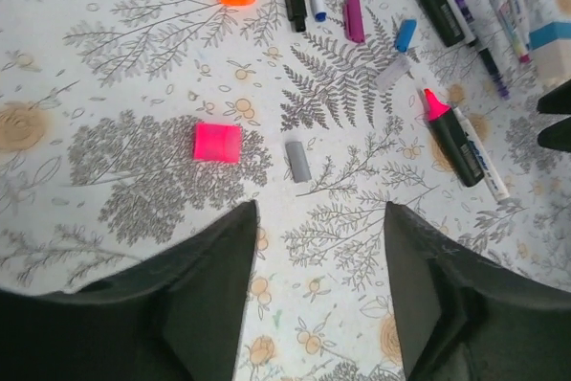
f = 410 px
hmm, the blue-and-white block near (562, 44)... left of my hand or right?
I'm going with right.

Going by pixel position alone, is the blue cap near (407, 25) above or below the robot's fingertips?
The blue cap near (407, 25) appears above the robot's fingertips in the frame.

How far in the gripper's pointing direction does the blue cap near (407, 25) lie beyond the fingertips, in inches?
Something like 10.1in.

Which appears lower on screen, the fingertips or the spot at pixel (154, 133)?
The fingertips are lower in the picture.

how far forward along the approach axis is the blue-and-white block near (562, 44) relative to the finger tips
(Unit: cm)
Looks like 29.1cm.

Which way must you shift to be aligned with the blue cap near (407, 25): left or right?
My answer: right.

